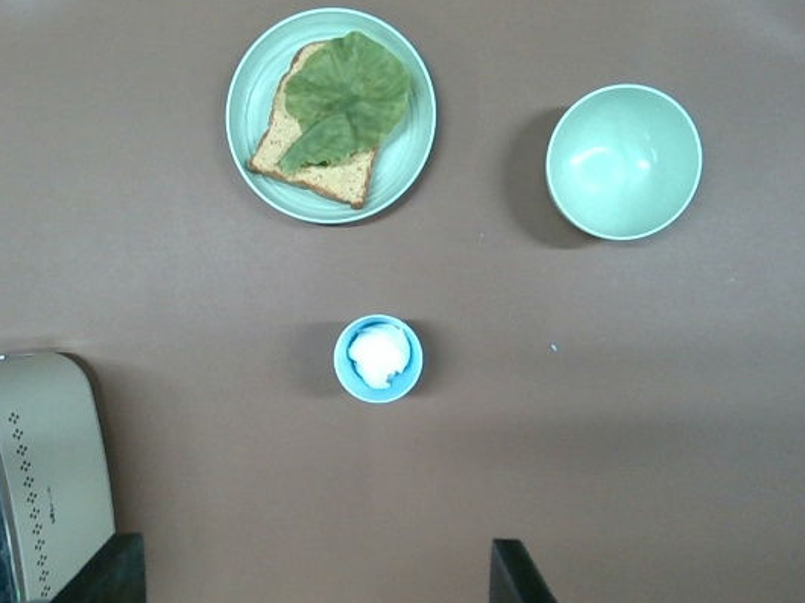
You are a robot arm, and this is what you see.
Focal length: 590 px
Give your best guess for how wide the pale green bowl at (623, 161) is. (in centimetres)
13.7 cm
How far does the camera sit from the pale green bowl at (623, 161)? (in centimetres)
56.0 cm
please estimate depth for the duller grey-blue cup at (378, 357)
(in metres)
0.564 m
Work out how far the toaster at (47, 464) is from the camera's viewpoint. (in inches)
19.9 in
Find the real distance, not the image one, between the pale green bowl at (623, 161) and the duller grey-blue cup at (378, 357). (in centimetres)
30.0 cm
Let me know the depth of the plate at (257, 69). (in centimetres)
56.9 cm
